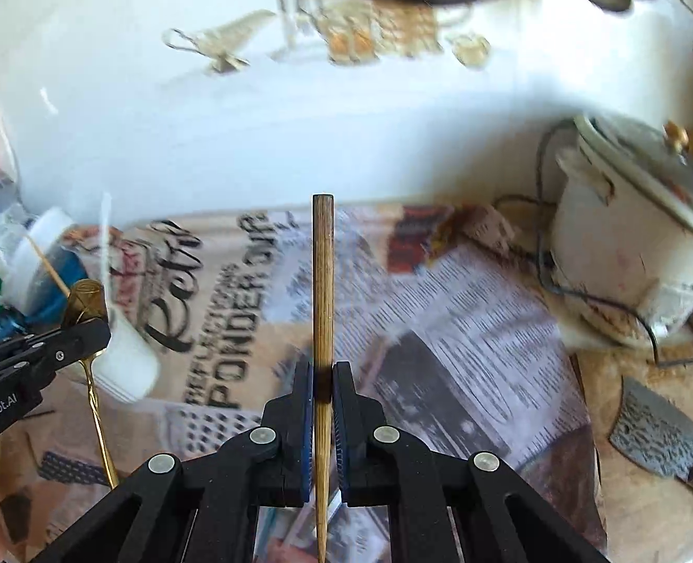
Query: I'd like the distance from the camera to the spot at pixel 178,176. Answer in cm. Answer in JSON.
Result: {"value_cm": 40.2}
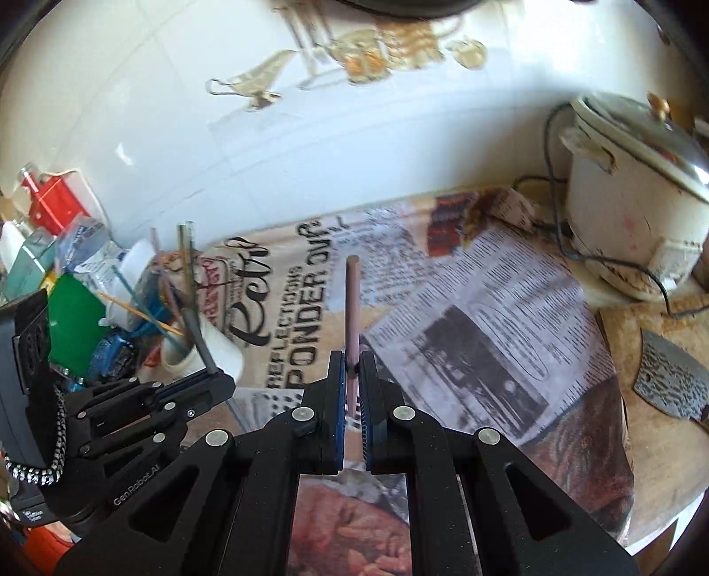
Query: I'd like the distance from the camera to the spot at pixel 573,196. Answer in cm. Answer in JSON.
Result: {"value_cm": 26.7}
